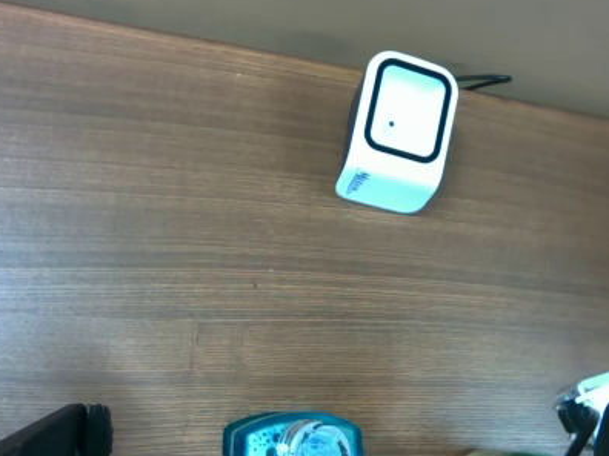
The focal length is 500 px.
To grasp the white scanner seen at (403, 108), what opening width is needed in m?
0.092
Estimate how far from the lens the white scanner seen at (403, 108) is. Measure in m.
0.446
Estimate the actual length of the white scanner seen at (403, 108). Measure in m.
0.139
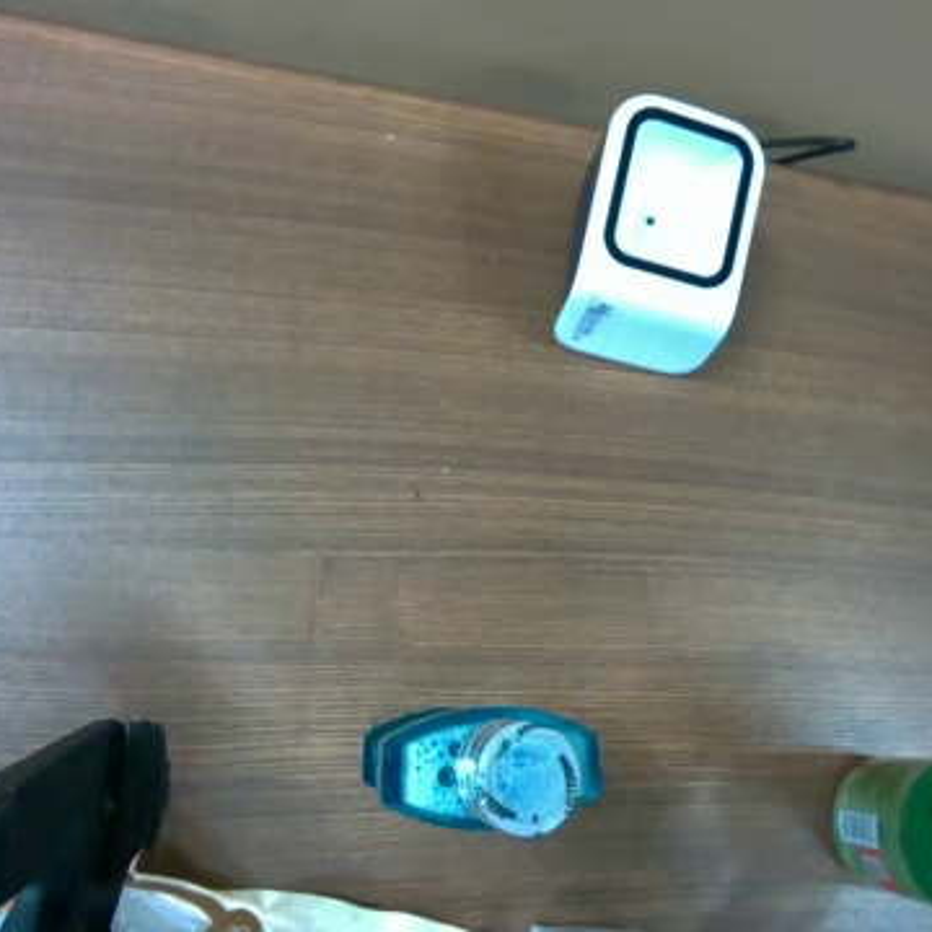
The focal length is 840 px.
Estimate how far from the lens the white scanner seen at (671, 192) is. Measure in m.
0.439
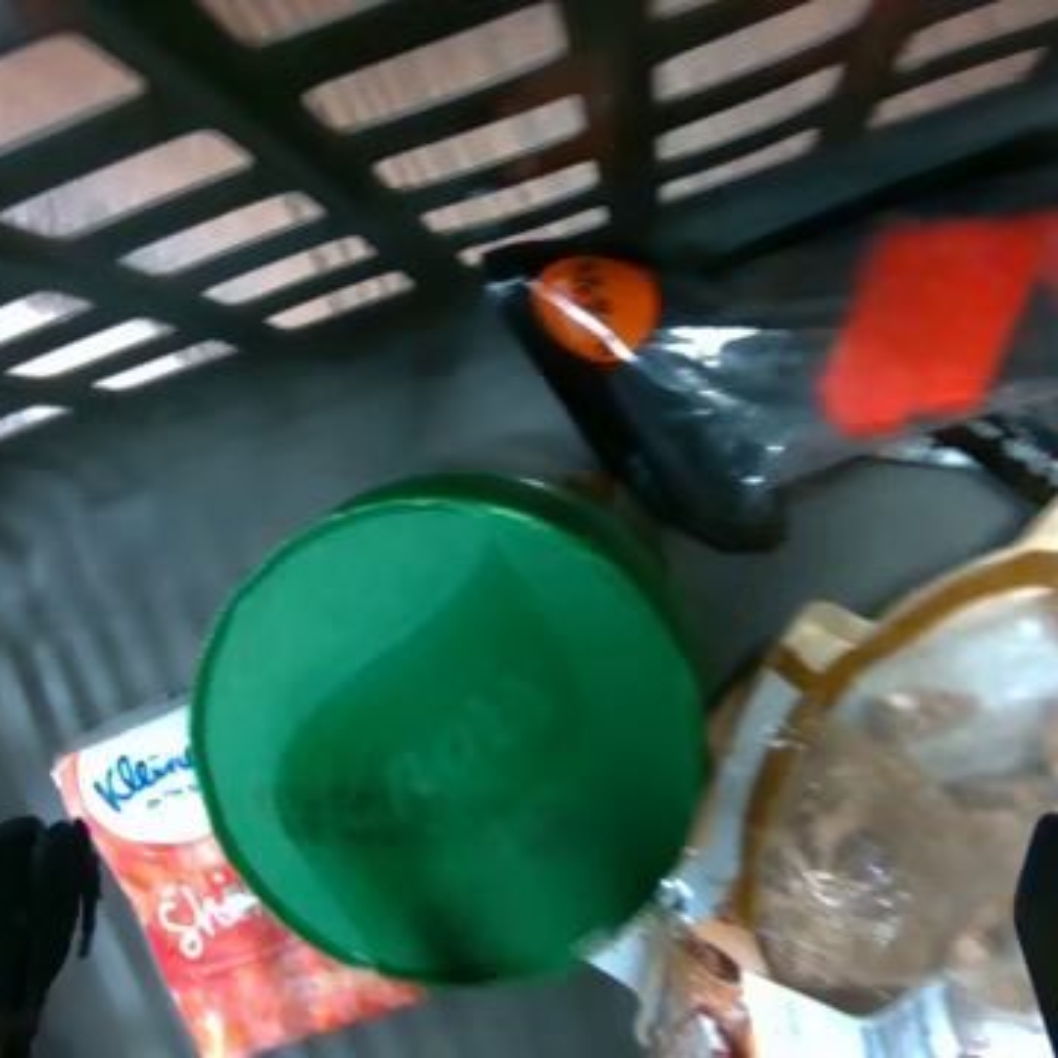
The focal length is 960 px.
Estimate how far from the lens the green-lidded jar seen at (448, 750) is. Measure in m.
0.117
